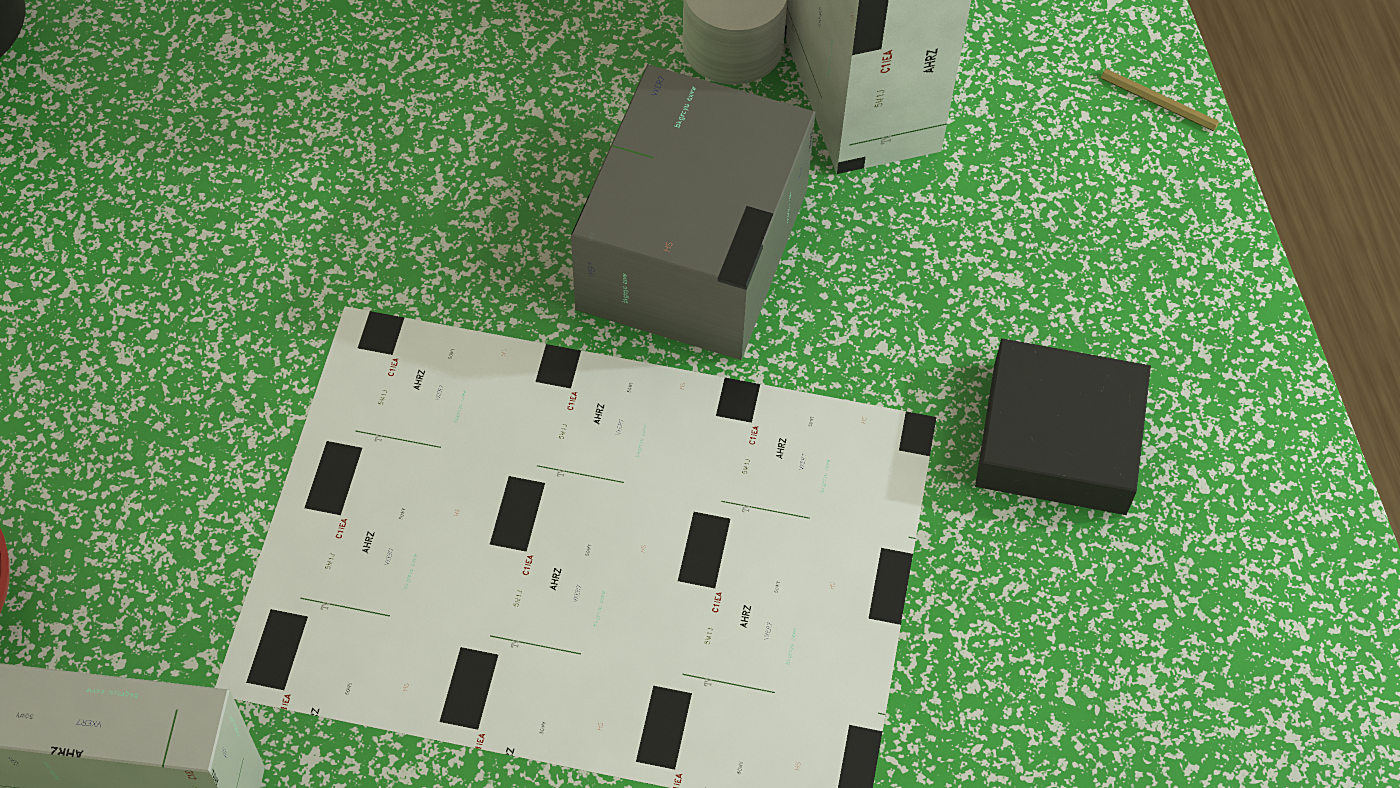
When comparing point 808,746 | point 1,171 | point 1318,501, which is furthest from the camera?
point 1,171

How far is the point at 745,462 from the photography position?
1.02 meters

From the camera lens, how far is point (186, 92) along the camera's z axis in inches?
44.39

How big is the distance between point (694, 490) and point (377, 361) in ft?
0.56

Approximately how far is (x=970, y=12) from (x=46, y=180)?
0.50 metres

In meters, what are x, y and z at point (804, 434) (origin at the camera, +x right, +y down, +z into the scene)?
(0.050, 0.020, 1.033)

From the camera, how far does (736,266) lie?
999 mm

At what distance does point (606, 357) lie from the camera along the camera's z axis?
1.05m

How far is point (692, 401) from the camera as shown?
104.1 centimetres

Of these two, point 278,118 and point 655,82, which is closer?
point 655,82

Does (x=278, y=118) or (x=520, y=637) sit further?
(x=278, y=118)

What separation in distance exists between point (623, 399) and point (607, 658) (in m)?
0.14

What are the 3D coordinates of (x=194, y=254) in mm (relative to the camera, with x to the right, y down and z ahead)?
(-254, -70, 1077)

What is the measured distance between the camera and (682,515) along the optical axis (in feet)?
3.31

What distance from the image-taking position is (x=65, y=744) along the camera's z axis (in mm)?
851

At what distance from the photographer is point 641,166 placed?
1026 mm

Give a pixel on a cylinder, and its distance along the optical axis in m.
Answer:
(733,38), 1.104 m

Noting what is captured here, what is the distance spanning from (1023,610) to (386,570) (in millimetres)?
295
